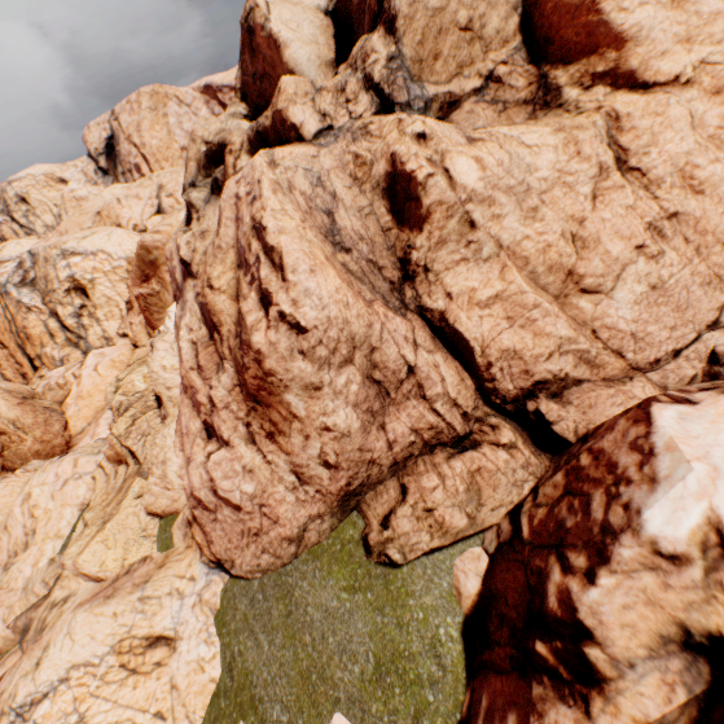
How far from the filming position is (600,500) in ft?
15.0

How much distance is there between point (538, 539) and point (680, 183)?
546cm

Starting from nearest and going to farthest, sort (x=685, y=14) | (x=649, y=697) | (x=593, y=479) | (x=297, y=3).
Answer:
(x=649, y=697) < (x=593, y=479) < (x=685, y=14) < (x=297, y=3)

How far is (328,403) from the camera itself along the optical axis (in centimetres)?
638

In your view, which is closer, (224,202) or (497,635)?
(497,635)

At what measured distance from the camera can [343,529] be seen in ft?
23.9

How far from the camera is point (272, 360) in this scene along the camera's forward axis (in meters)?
6.26

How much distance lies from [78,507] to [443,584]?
47.8ft

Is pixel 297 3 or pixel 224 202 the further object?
pixel 297 3

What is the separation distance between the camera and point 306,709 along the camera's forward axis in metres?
6.36

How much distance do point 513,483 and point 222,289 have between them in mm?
5887

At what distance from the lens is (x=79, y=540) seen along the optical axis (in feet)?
39.7

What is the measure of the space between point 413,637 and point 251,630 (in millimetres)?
3420

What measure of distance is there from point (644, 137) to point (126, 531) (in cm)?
1377

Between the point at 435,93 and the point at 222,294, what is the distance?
4.99 m

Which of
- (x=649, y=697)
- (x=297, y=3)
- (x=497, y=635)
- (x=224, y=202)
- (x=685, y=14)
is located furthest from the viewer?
(x=297, y=3)

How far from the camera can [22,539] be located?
49.4 ft

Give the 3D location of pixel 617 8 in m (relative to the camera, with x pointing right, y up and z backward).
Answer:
(3.64, 5.02, -5.97)

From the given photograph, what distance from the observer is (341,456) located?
21.8ft

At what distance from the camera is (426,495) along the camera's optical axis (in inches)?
256

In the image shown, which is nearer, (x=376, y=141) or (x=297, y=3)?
(x=376, y=141)

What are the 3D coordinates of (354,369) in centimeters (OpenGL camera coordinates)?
(-11, -13, -636)

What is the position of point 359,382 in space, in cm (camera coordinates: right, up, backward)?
(-3, -33, -643)
